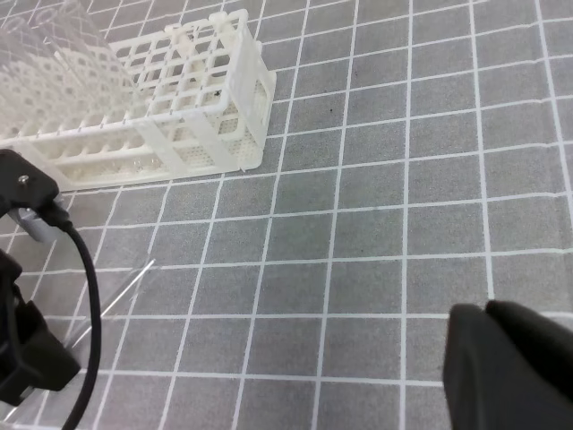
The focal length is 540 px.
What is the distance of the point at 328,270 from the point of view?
34.2 centimetres

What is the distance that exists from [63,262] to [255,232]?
158 mm

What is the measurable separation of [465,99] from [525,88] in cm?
3.8

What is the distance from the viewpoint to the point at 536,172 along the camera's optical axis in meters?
0.330

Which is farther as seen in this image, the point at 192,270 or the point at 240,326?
the point at 192,270

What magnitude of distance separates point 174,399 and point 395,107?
249 mm

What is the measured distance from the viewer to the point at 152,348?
35.4 cm

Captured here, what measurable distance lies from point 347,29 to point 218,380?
0.302 m

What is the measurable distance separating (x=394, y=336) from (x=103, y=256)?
0.226 metres

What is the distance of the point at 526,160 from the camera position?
1.105ft

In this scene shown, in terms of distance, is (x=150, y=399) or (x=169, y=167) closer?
(x=150, y=399)

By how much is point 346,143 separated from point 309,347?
0.501 feet

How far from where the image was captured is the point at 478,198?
1.095 ft

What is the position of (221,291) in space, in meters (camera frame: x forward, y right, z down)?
(0.360, -0.037, 0.040)

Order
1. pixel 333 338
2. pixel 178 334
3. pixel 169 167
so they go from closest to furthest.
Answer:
pixel 333 338, pixel 178 334, pixel 169 167

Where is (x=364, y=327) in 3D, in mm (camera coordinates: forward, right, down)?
(314, 51, 56)

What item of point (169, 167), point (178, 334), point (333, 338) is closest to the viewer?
point (333, 338)

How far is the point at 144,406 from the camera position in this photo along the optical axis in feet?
1.098

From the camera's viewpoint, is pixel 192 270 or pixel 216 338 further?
pixel 192 270

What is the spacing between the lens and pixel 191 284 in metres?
0.371

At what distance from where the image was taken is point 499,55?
38.7 centimetres

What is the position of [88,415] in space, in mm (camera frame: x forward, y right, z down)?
(344, -118, 116)

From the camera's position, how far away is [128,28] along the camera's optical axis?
570 millimetres
